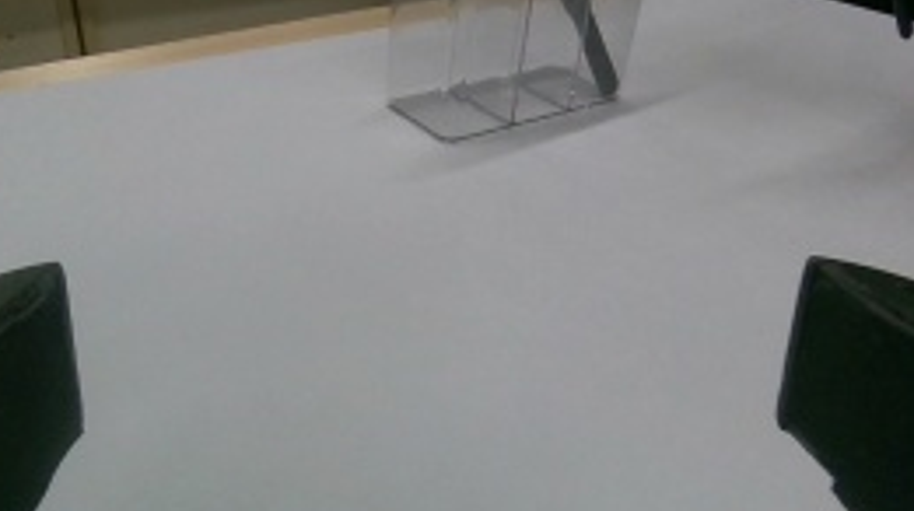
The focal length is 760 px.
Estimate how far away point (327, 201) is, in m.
0.331
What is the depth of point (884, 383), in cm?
8.0
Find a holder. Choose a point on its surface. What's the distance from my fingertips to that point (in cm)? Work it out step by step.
Where the fingertips would meet: at (419, 292), depth ≈ 11.4 cm
Holder: at (516, 1), depth ≈ 35.5 cm
Ahead = object depth − fingertip depth = 35.5 − 11.4 = 24.1 cm
Right of the fingertips ≈ 6.6 cm
Down from the fingertips ≈ -12.0 cm
Total distance = √(ahead² + right² + down²) = √(24.1² + 6.6² + (-12.0)²) = 27.7 cm
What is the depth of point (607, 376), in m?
0.244
